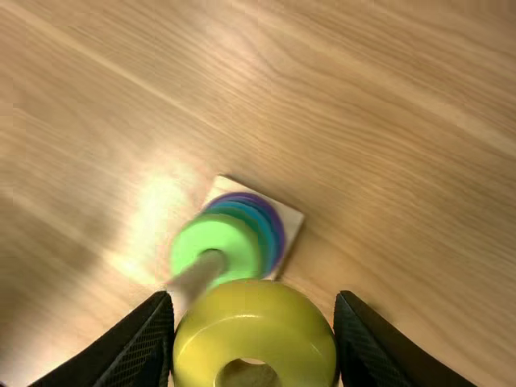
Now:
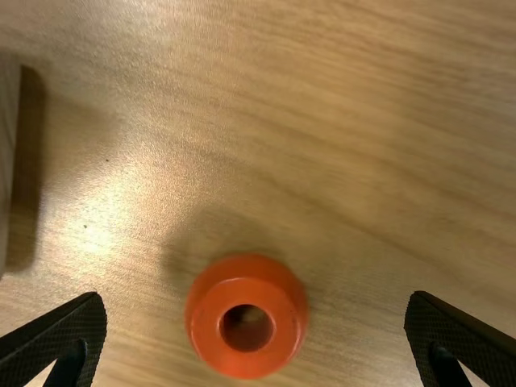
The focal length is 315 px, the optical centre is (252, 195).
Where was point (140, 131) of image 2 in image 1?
[337, 249]
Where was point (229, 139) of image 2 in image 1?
[370, 261]
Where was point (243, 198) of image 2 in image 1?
[369, 285]
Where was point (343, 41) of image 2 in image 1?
[423, 237]
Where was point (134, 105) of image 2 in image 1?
[337, 239]
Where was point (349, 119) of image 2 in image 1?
[419, 265]
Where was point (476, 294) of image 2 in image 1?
[458, 351]
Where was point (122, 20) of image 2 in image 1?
[342, 208]
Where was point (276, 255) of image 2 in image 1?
[377, 311]
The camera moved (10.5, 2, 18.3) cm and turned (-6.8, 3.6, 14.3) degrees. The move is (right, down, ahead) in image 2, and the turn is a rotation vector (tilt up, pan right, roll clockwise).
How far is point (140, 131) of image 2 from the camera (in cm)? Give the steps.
Same point in image 1: (337, 249)
Lens distortion: small
Corrected for the turn = (337, 249) rotated by (6.8, -3.6, -14.3) degrees = (321, 191)
Parallax in x = 321 - 140 = 181 px
Pixels from centre = 321 - 252 = 69 px
Depth = (focal length · move right - pixels from centre · move ahead) / parallax = (315 · 10.5 - 69 · 18.3) / 181 = (3307.5 - 1262.7) / 181 = 2044.8 / 181 = 11.3 cm
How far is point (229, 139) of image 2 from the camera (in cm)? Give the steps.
Same point in image 1: (370, 261)
Lens distortion: small
Corrected for the turn = (370, 261) rotated by (6.8, -3.6, -14.3) degrees = (354, 195)
Parallax in x = 354 - 229 = 125 px
Pixels from centre = 354 - 252 = 102 px
Depth = (focal length · move right - pixels from centre · move ahead) / parallax = (315 · 10.5 - 102 · 18.3) / 125 = (3307.5 - 1866.6) / 125 = 1440.9 / 125 = 11.5 cm
